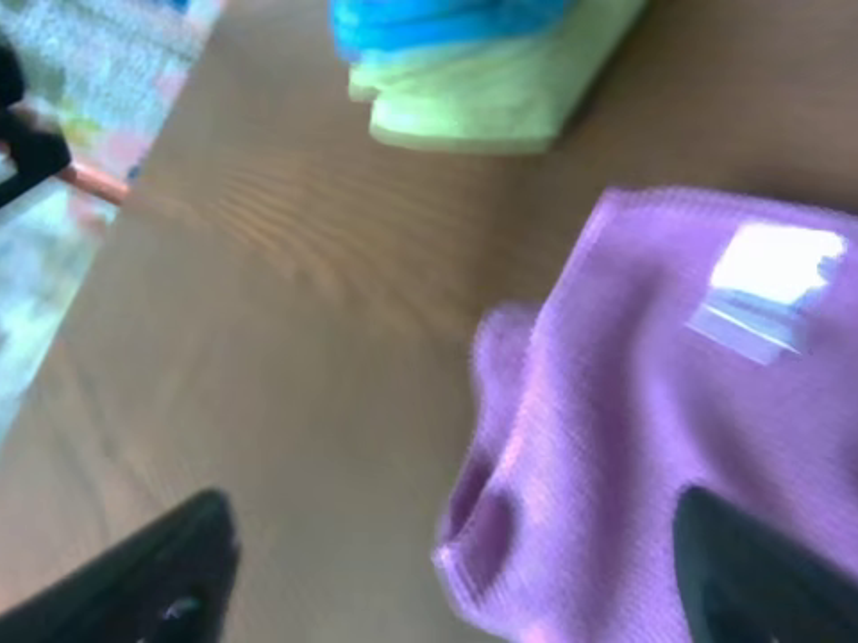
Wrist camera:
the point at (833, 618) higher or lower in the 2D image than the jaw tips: Lower.
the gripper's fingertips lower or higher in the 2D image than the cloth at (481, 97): Lower.
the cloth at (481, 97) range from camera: 26.8 centimeters.
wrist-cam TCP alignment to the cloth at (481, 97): Right 1.6 centimeters, up 5.3 centimeters.
